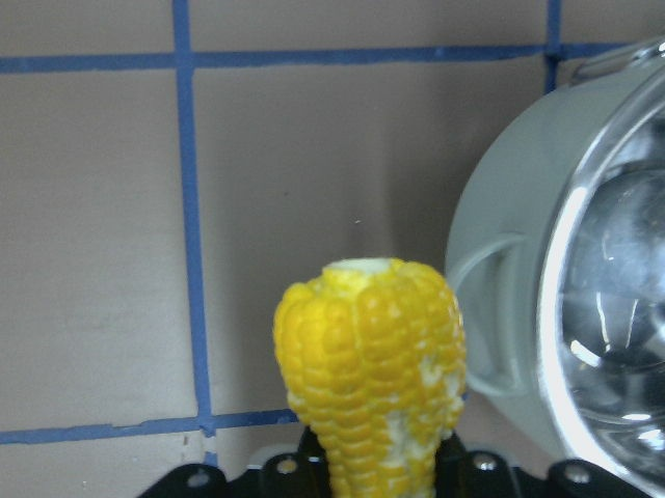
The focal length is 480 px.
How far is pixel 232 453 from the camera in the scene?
35.3cm

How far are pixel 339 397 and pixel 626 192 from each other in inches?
10.29

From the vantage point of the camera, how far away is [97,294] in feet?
1.094

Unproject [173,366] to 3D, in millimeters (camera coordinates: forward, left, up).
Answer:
(343, 117, -85)

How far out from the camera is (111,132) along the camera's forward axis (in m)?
0.324

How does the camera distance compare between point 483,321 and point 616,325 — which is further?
point 616,325

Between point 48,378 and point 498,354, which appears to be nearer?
point 498,354

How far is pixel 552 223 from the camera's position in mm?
206

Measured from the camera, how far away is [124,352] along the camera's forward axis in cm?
33.9

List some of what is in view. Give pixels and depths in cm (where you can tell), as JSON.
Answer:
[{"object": "pot", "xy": [510, 209]}, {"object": "corn", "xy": [373, 362], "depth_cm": 11.5}]

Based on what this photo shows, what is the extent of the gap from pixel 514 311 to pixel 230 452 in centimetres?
24.0

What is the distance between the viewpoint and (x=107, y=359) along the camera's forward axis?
13.33 inches

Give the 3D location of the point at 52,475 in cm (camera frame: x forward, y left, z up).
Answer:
(34.2, 20.4, -16.3)

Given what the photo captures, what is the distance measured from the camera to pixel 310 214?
341 millimetres

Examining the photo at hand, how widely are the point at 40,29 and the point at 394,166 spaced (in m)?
0.252

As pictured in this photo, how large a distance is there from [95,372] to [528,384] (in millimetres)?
285

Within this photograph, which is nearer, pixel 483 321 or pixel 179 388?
pixel 483 321

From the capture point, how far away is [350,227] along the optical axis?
1.132 ft
